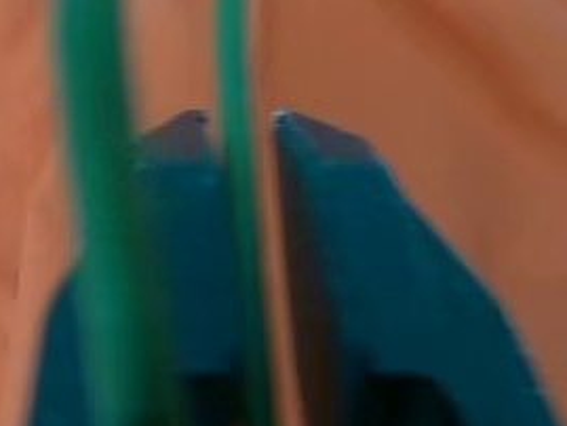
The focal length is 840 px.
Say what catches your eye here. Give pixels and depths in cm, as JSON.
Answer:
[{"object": "shorts", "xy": [544, 11], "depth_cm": 20.9}]

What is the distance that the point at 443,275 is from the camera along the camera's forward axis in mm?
72

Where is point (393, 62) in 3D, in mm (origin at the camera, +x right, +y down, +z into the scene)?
(27, -39, 214)

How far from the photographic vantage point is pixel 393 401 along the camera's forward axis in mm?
69

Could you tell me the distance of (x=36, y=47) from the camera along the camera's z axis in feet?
0.722

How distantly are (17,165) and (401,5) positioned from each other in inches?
4.30

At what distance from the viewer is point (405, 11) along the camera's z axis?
0.714ft

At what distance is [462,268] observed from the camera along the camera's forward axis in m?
0.073

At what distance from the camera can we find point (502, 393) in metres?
0.067

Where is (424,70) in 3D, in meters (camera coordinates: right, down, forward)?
(0.035, -0.036, 0.213)

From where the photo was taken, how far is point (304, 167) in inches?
3.12

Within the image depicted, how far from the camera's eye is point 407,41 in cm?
21.5
